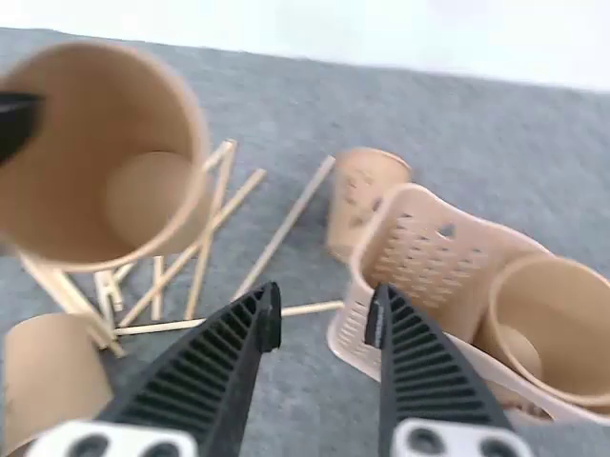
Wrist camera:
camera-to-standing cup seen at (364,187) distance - 35.5 centimeters.
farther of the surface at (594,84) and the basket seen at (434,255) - The surface at (594,84).
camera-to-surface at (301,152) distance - 44.8 centimeters.
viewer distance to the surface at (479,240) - 25.4 centimeters.
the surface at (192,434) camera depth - 7.8 centimeters.
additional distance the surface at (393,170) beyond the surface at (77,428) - 29.0 centimeters.
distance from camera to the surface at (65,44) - 14.2 centimeters.
